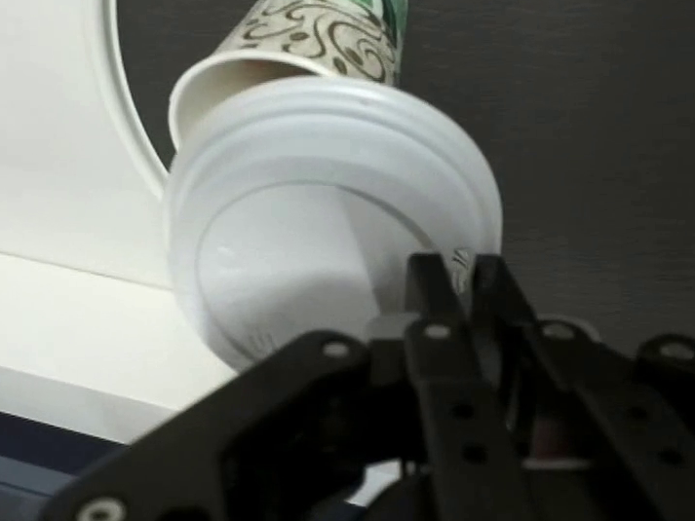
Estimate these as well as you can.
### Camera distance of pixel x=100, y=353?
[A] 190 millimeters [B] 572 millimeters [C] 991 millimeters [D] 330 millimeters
B

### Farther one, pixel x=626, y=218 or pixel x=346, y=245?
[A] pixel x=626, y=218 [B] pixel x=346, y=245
A

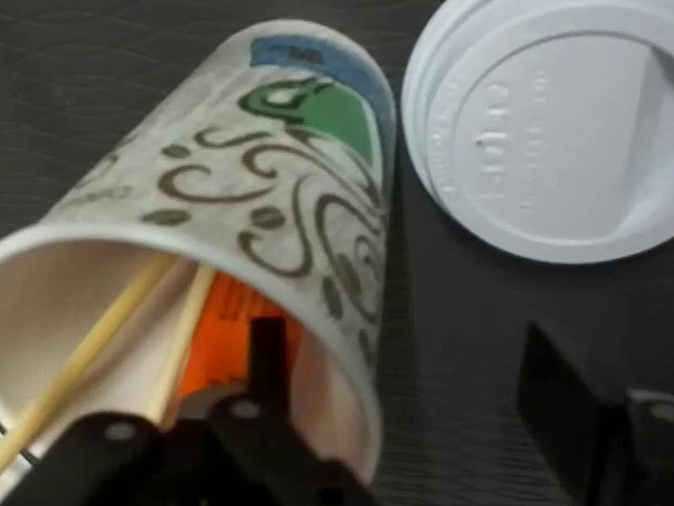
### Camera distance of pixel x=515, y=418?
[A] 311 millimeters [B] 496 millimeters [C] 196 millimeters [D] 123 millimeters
A

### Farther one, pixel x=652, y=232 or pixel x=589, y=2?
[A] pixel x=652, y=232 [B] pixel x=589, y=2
A

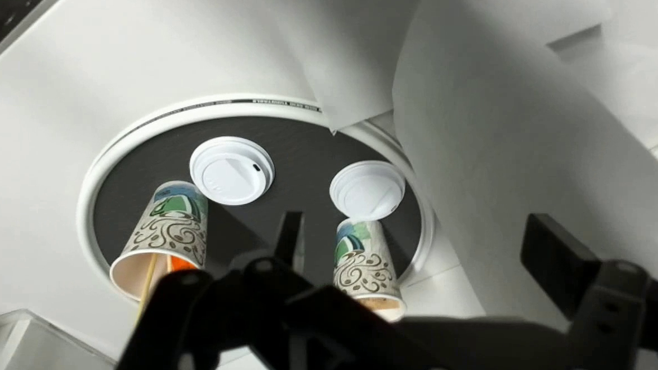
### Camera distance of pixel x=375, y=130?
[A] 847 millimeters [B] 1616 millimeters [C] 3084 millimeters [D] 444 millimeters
D

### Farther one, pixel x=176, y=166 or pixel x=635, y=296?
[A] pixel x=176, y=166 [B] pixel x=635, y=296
A

